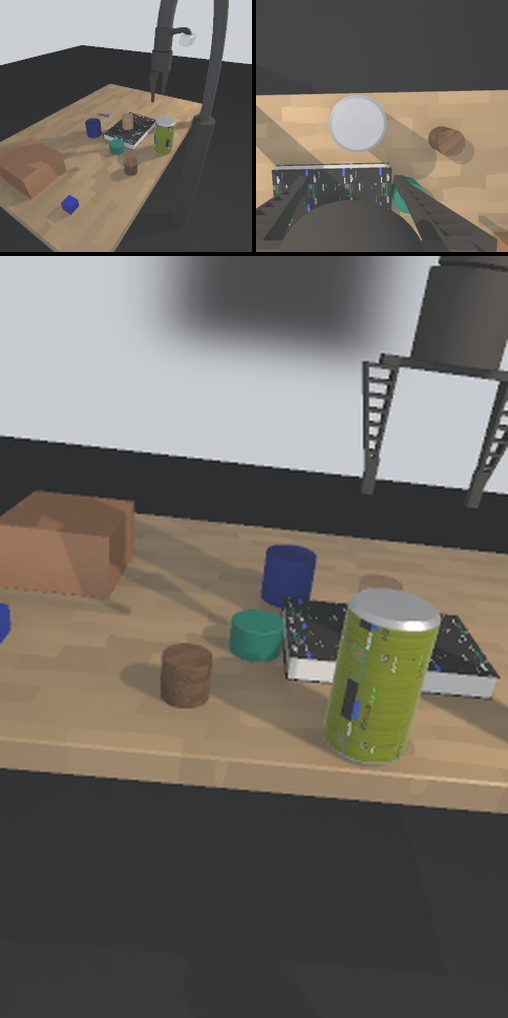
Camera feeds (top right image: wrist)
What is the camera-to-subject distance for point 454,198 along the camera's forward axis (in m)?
0.396

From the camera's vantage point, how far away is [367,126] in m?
0.228

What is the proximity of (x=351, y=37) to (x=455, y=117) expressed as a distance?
81.6 centimetres

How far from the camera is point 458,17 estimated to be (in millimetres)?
1090

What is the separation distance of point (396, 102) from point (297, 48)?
0.839 meters

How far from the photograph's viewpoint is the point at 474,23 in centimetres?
110.7

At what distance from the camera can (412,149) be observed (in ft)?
1.217

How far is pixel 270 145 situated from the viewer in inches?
12.89

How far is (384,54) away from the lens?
1.051 metres

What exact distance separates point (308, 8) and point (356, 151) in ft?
3.281

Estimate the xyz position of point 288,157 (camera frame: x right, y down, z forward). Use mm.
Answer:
(-163, 56, 336)

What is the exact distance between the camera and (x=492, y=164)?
0.399m

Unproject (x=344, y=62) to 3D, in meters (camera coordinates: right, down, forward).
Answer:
(-0.190, -0.323, 1.022)

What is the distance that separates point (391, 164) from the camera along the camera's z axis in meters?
0.368

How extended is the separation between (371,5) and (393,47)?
0.743ft

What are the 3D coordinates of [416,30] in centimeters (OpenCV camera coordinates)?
(16.6, -47.3, 106.3)
